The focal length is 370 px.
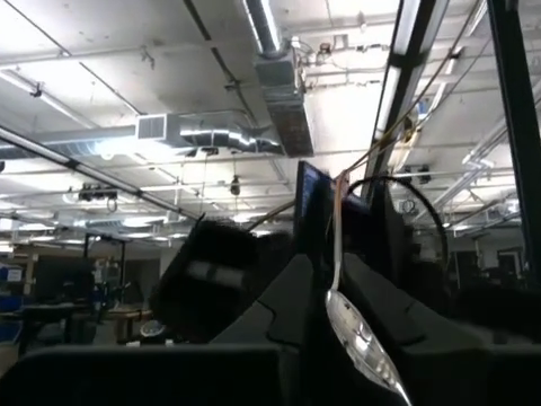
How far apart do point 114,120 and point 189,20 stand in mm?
1701

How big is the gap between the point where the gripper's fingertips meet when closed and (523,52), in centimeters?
66.3

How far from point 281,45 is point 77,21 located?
1500 mm

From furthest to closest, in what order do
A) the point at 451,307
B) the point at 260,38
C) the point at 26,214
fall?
1. the point at 26,214
2. the point at 260,38
3. the point at 451,307

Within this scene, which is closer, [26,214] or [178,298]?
[178,298]

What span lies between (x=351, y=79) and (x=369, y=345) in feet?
10.422

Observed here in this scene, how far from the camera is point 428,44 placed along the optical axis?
1689mm

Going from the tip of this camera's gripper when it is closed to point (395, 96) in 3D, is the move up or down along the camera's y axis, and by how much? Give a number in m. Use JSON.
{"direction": "up", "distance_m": 0.648}

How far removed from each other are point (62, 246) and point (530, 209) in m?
5.913

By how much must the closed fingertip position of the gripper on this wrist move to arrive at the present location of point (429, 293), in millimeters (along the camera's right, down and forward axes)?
(59, 23, 60)

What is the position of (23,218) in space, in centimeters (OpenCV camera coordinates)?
(-351.6, 21.8, 537.2)

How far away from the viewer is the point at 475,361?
0.133 ft

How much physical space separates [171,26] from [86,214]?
12.201 feet

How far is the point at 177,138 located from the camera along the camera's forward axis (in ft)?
11.779

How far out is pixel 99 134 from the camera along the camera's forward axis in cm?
374.7

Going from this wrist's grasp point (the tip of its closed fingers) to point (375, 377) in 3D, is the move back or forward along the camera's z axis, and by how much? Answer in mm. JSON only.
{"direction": "back", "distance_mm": 37}

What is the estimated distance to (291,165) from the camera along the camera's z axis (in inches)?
196.94

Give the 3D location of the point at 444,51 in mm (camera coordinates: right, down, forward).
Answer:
(1360, -1184, 2766)

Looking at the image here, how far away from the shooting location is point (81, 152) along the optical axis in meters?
3.912

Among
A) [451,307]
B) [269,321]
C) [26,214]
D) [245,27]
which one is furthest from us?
[26,214]

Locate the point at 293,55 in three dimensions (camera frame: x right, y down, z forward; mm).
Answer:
(165, -1029, 2553)

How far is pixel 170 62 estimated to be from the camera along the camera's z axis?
3.112 m

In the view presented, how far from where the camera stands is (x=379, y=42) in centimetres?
269.6

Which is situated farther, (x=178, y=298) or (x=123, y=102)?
(x=123, y=102)

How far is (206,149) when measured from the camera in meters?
3.767

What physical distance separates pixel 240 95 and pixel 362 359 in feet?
11.945

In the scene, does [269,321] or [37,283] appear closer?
[269,321]
